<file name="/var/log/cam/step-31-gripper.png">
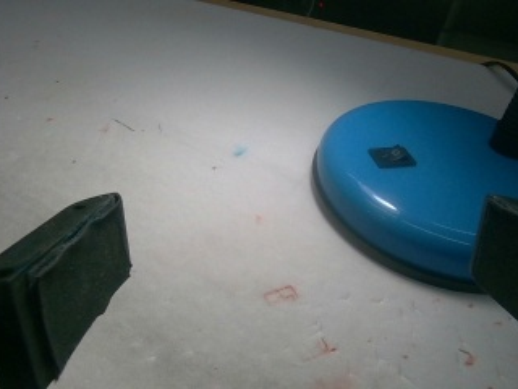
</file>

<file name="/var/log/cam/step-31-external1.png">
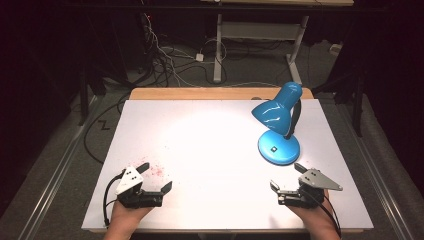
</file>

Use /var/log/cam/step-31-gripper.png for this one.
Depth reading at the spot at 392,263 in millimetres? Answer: 163
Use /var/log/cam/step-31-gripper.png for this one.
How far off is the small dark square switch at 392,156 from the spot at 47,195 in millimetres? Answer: 186
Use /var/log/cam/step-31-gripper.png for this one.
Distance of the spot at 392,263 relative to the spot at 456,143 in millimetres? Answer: 85
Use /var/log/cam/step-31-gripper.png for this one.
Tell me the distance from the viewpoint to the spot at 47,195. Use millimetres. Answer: 194
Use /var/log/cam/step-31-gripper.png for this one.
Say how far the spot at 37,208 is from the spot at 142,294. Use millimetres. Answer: 83
